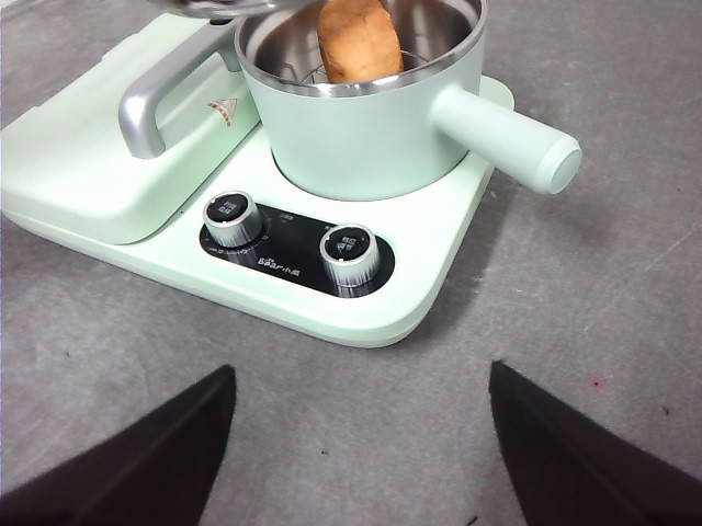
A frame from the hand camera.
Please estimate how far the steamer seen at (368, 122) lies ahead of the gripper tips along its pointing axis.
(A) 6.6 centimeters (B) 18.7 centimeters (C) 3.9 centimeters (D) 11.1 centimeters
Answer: (B) 18.7 centimeters
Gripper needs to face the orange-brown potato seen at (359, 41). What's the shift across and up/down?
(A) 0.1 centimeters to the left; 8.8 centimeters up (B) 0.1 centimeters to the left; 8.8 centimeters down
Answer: (A) 0.1 centimeters to the left; 8.8 centimeters up
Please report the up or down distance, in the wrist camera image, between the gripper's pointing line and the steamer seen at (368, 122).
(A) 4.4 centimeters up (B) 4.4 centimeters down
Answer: (A) 4.4 centimeters up
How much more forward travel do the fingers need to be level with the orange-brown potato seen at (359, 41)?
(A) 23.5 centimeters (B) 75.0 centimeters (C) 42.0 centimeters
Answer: (A) 23.5 centimeters
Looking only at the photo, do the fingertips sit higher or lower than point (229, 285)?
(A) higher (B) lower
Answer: (B) lower
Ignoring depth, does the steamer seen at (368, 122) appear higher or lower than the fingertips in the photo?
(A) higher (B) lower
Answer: (A) higher
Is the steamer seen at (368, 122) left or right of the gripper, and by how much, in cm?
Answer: 0.4 centimeters to the right.
